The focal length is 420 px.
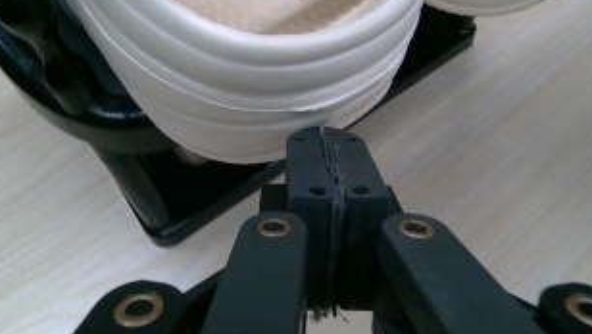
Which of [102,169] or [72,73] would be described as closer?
[72,73]

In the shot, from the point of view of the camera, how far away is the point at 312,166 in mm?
91

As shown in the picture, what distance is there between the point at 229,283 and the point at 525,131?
257 mm

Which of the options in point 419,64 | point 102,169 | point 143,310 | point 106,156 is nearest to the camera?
point 143,310

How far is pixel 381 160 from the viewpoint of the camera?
257 mm

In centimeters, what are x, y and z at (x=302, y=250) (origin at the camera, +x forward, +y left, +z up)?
(6.7, -0.1, -1.3)

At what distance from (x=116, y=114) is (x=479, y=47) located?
26.7cm

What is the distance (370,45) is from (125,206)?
0.200 m

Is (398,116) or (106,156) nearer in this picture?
(106,156)

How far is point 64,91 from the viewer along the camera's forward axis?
140 mm

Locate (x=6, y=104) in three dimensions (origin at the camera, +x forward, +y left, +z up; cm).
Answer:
(30.2, 21.7, 4.7)

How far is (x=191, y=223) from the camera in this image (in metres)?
0.228

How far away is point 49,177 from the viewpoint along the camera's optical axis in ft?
0.861

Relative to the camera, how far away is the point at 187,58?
83 millimetres

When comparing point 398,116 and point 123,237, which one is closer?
point 123,237

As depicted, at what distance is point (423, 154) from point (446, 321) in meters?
0.214

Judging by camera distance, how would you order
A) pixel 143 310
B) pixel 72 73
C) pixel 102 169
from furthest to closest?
pixel 102 169
pixel 72 73
pixel 143 310

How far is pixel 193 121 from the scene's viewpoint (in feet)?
0.320

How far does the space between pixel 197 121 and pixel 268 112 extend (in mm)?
17

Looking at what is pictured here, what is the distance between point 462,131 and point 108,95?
0.209 meters

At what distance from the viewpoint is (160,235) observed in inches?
8.76

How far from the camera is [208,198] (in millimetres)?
232

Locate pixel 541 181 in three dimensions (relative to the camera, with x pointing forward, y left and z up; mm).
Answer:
(243, -141, -8)
